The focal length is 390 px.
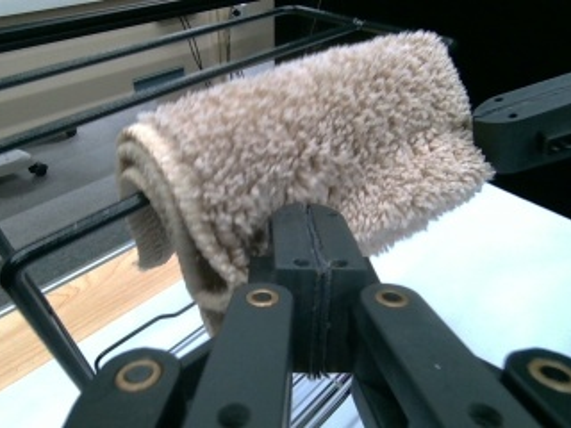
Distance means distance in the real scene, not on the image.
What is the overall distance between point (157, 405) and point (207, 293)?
5.8 centimetres

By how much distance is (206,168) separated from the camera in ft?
0.338

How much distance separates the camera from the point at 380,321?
0.064 m

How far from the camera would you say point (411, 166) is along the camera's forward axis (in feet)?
0.457

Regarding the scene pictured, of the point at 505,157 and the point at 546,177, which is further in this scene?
the point at 546,177

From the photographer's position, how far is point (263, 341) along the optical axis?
58 mm

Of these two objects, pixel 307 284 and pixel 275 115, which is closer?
pixel 307 284

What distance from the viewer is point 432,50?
0.146 metres

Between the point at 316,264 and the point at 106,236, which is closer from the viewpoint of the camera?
the point at 316,264

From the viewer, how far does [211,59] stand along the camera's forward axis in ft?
4.915

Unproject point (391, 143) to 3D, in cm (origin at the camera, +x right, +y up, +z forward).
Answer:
(3.7, 2.5, 13.9)

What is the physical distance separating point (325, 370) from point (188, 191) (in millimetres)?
52

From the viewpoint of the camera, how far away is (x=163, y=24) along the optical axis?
130.6cm

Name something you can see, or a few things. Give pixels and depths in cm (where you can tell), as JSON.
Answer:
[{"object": "towel", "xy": [314, 134], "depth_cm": 11.2}, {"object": "rack bar", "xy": [65, 236]}]

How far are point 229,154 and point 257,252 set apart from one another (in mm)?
31

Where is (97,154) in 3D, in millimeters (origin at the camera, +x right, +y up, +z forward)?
(-848, 269, 1684)

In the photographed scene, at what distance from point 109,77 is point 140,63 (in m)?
0.118

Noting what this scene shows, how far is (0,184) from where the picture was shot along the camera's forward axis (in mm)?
1491
